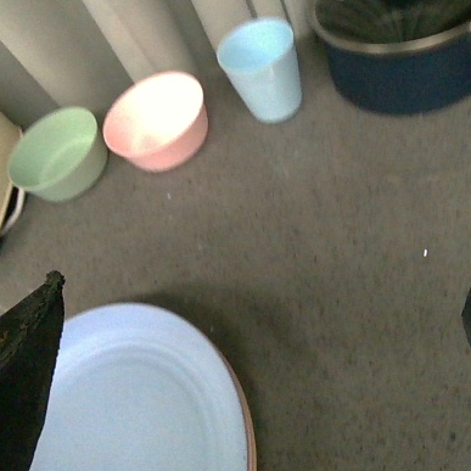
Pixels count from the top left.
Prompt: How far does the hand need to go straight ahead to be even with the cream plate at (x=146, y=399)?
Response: Approx. 152 millimetres.

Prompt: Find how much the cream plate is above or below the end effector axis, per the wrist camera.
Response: 242 millimetres down.

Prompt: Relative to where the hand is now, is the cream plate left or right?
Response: Left.

